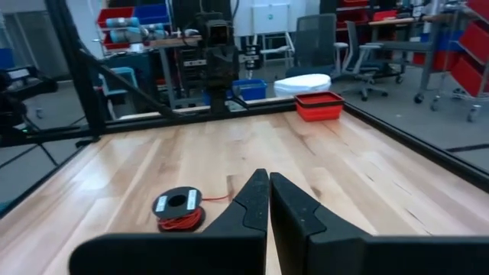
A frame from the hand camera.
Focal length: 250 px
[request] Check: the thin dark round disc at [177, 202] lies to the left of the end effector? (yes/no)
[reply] Yes.
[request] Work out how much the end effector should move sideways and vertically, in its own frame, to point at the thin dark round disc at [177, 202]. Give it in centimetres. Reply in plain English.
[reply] The in-plane displacement from the gripper axis to the thin dark round disc at [177, 202] amounts to 10.5 cm left and 14.6 cm down.
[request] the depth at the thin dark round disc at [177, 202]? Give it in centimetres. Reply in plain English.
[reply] The thin dark round disc at [177, 202] lies at roughly 34.0 cm from the camera.
